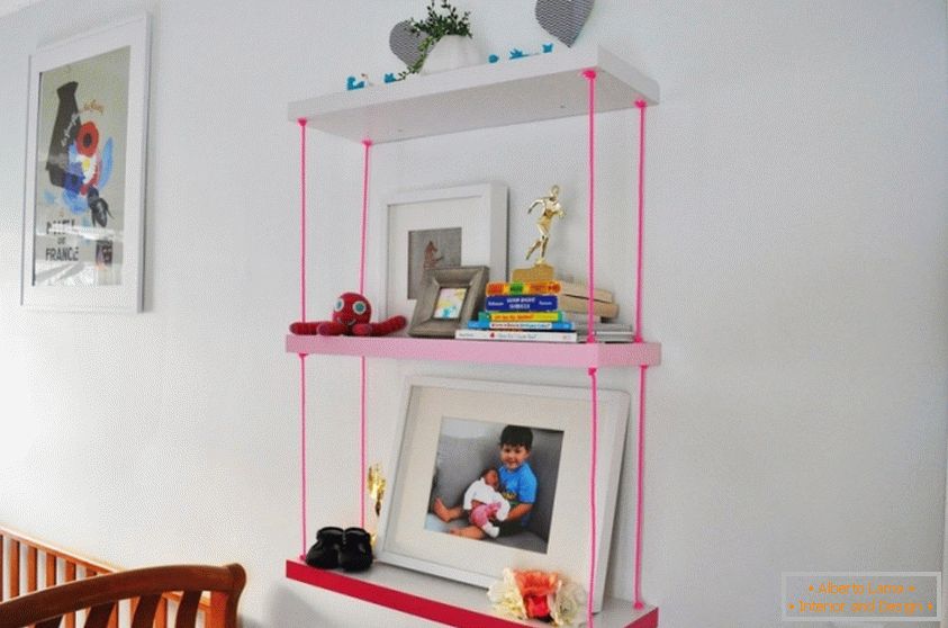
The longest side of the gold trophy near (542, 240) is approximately 19.7 centimeters.
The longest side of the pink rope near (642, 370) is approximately 98.9 centimeters.
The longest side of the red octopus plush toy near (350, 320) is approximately 24.6 centimeters.
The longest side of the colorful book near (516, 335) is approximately 23.5 centimeters.
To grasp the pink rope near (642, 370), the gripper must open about 0.9 centimeters.
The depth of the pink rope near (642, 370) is 265.6 centimeters.
